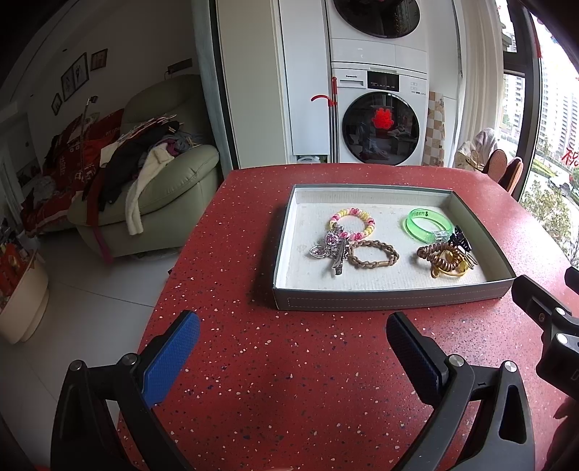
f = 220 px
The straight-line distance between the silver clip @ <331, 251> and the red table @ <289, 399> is 17 cm.
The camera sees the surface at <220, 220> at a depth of 37 cm.
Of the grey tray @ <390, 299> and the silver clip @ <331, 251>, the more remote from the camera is the silver clip.
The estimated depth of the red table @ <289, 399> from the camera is 15 cm.
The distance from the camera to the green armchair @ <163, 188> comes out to 82 cm.
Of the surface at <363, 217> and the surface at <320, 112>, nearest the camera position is the surface at <363, 217>.
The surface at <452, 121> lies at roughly 110 cm from the camera.
